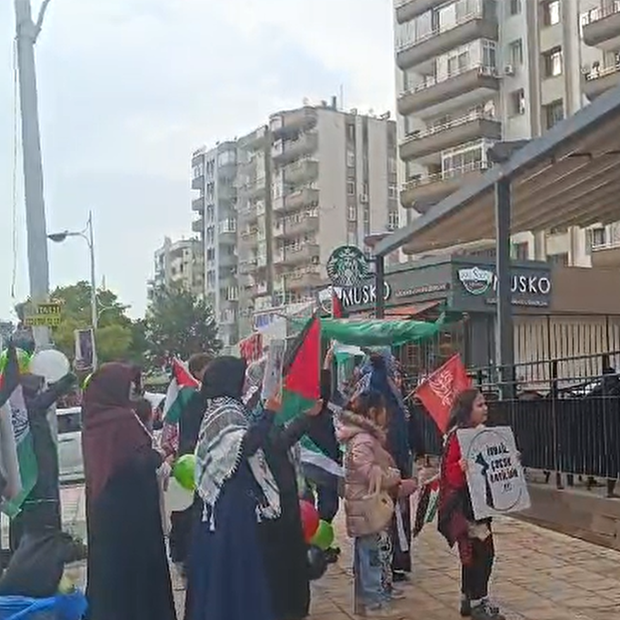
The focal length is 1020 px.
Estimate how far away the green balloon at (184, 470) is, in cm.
681.6
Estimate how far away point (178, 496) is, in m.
7.629
